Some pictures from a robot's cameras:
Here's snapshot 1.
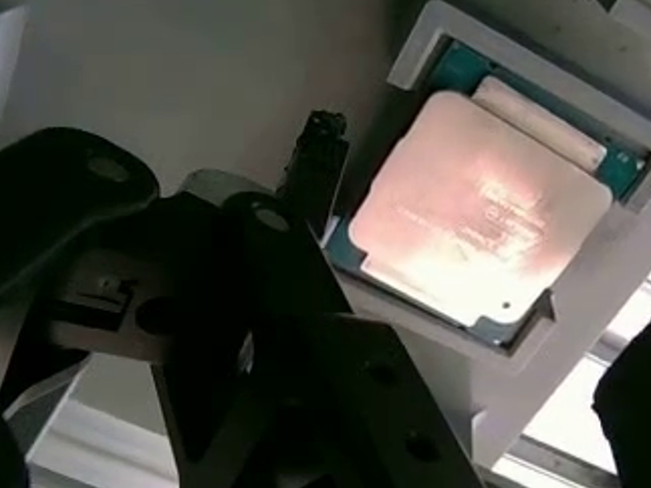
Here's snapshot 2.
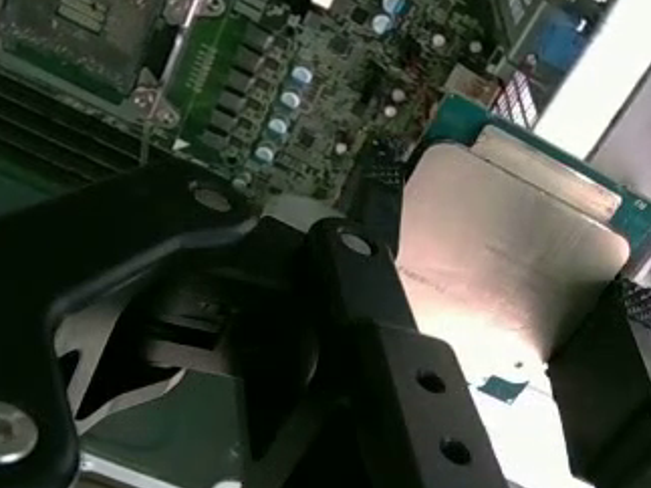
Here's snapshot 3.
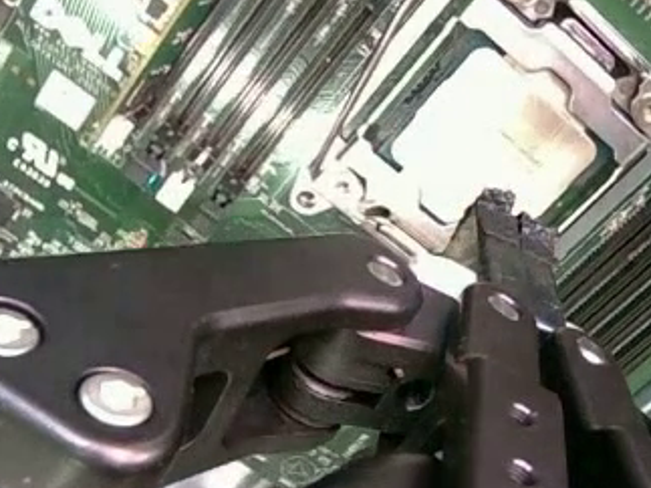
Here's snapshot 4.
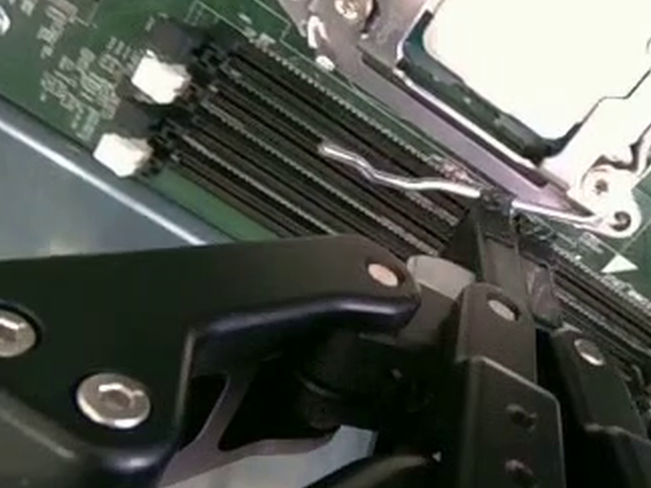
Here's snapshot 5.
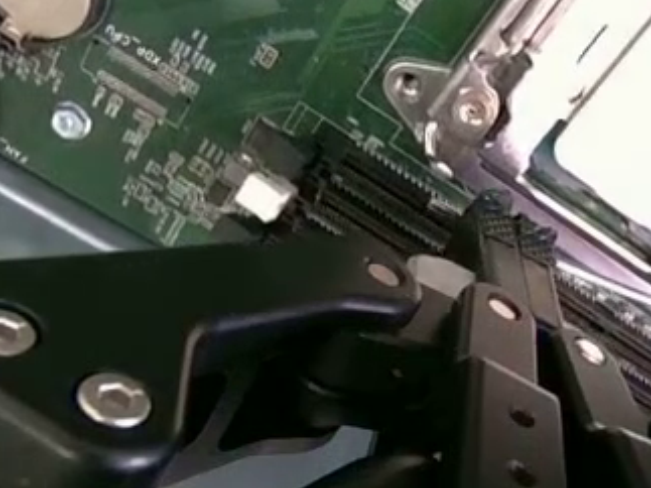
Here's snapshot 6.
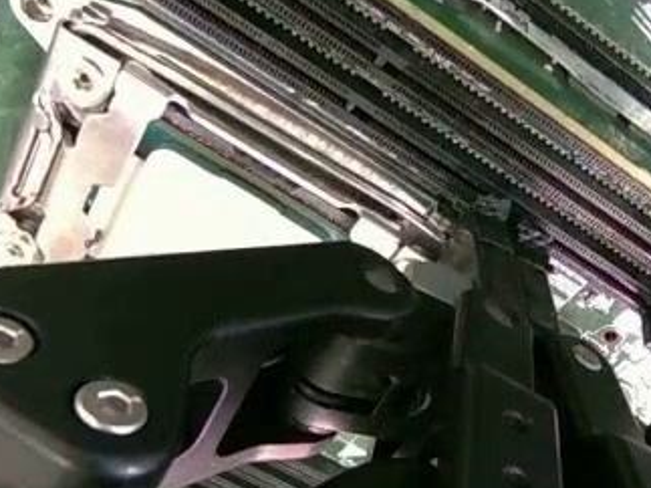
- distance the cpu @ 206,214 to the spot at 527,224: 0.061 m
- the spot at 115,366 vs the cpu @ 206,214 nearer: The spot at 115,366
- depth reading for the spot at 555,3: 0.127 m
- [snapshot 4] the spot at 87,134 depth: 0.205 m
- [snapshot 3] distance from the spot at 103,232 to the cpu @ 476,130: 0.115 m
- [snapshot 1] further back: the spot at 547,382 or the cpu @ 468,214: The spot at 547,382
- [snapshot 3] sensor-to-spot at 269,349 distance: 0.099 m
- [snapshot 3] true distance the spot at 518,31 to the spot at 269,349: 0.127 m
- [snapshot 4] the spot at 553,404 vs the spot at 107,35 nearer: The spot at 553,404
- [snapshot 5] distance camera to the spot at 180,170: 0.176 m
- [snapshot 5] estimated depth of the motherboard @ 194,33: 0.161 m
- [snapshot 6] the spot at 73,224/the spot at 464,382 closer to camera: The spot at 464,382
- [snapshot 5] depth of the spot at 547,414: 0.092 m
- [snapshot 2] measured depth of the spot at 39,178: 0.397 m
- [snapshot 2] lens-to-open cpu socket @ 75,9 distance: 0.355 m
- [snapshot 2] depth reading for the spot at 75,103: 0.377 m
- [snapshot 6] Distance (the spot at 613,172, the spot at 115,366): 0.094 m
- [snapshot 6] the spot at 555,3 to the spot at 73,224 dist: 0.101 m
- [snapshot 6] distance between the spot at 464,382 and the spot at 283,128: 0.073 m
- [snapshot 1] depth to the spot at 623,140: 0.151 m
